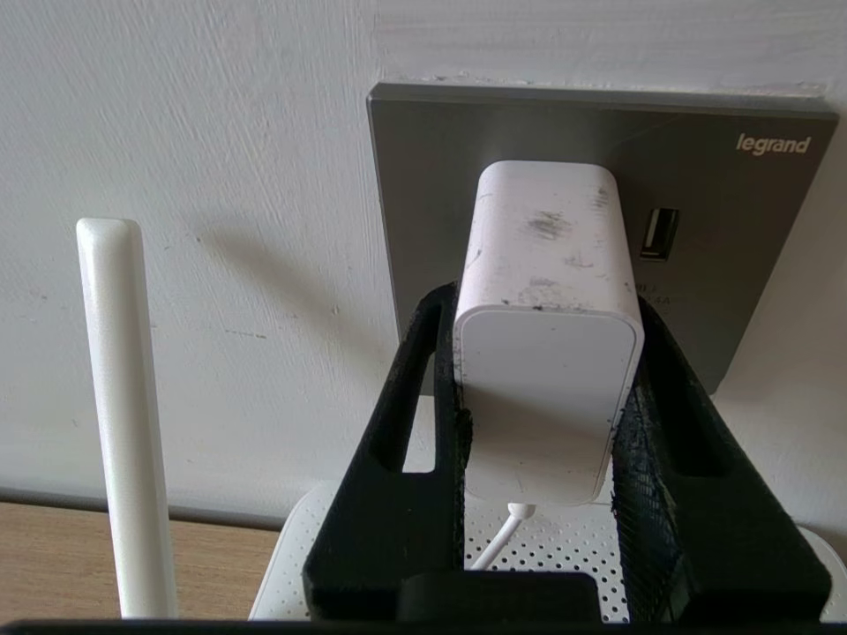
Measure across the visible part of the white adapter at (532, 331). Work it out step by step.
Actual size ≈ 3.1 cm
Edge pixels: (453, 329), (643, 336)
Apparent size = √((643 - 453)² + (336 - 329)²) = 190 px
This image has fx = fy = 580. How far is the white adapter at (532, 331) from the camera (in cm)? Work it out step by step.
Depth = focal length · actual size / apparent size = 580 · 3.1 / 190 = 9.5 cm
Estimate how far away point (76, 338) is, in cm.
19.8
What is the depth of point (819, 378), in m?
0.19
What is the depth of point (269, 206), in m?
0.16
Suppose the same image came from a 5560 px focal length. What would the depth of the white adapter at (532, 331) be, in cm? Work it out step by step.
Depth = focal length · actual size / apparent size = 5560 · 3.1 / 190 = 90.7 cm
